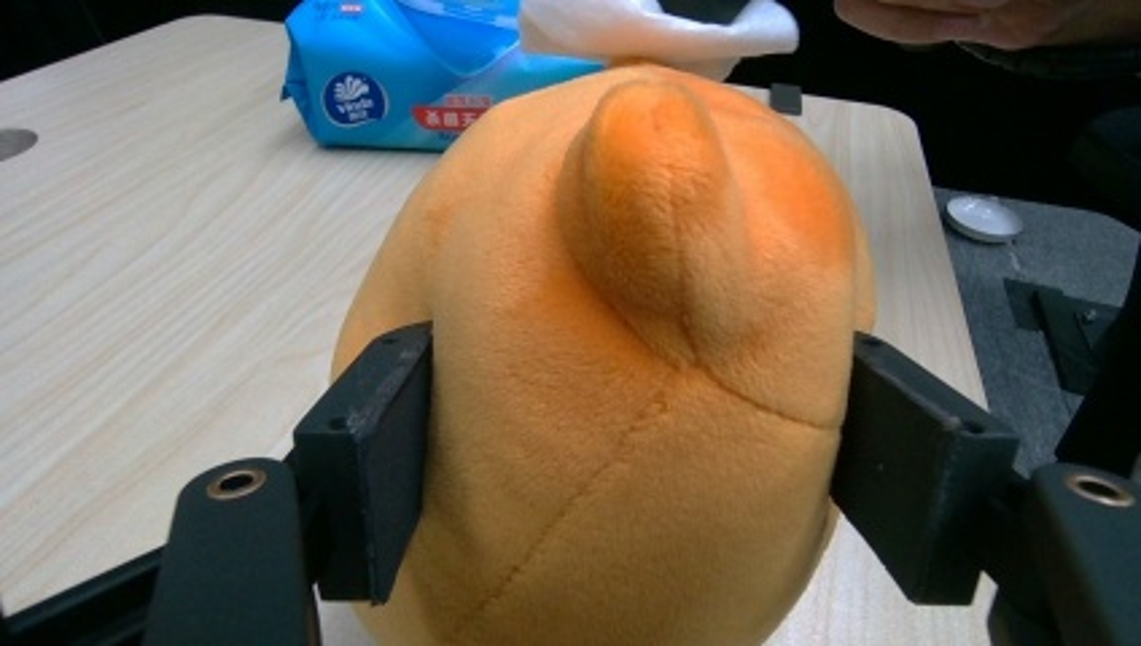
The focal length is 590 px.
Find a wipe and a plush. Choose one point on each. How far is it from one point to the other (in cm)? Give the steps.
Wipe: pixel (606, 30), depth ≈ 12.6 cm
Plush: pixel (622, 248), depth ≈ 6.6 cm
Offset in the image plane ≈ 5.5 cm
Depth offset = 12.6 - 6.6 = 6.0 cm
Straight-line distance = sqrt(offset in the image plane^2 + depth offset^2) = sqrt(5.5^2 + 6.0^2) = 8.1 cm
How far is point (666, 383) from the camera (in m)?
0.069
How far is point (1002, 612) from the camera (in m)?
0.065
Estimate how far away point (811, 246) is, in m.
0.072
